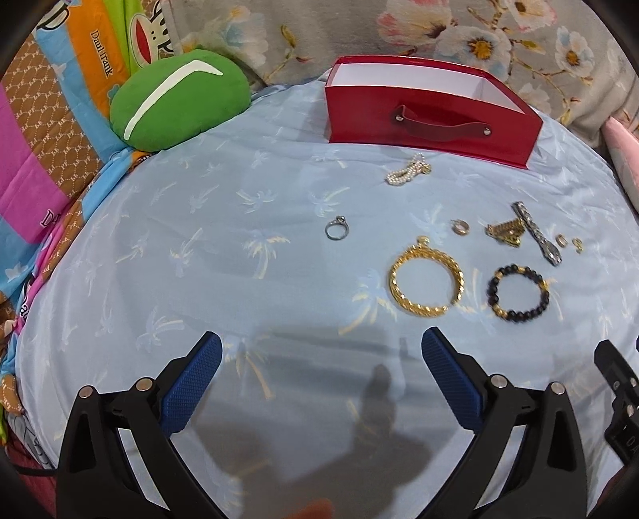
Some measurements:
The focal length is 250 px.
what depth is the light blue palm-print sheet @ (240,280) at
(in centimeters) Roughly is fine. -> 19
Give me the range from the camera to the spot at pixel (135,181). (in centimeters) Roughly is fine. -> 35
Find the distance between the green round cushion @ (180,102) and the camera. (in centimeters) Roughly is fine. -> 40
I'd like to know the distance between the green round cushion @ (180,102) and the light blue palm-print sheet @ (240,280). (in centimeters) Roughly is fine. -> 48
Calculate the distance from the spot at pixel (443,377) to the open red box @ (431,116). (in centimeters) Roughly is fine. -> 31
Find the distance between the spot at pixel (322,117) and the spot at pixel (511,232). (in centimeters) Roughly is fine. -> 36
Report the depth value at the open red box @ (431,116). (in centimeters) Roughly is fine. -> 26
Please estimate how far the spot at pixel (239,317) lies from the spot at pixel (354,345). (in centimeters) Roughly is fine. -> 9
